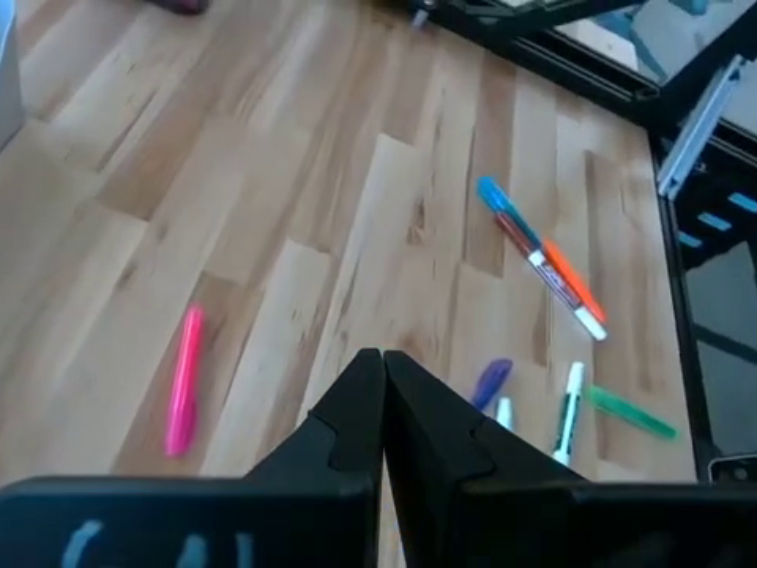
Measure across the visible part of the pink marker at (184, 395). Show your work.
Actual size ~ 9.1 cm
Opposite edges: (177, 456), (197, 304)
Size in pixels = sqrt((197 - 177)**2 + (456 - 304)**2) = 153 px
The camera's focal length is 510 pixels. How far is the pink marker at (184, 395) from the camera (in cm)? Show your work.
Depth = focal length * actual size / size in pixels = 510 * 9.1 / 153 = 30.3 cm
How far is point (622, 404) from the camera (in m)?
0.39
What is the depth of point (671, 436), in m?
0.40
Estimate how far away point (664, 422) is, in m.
0.41
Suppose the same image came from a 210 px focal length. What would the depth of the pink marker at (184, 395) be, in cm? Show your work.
Depth = focal length * actual size / size in pixels = 210 * 9.1 / 153 = 12.5 cm
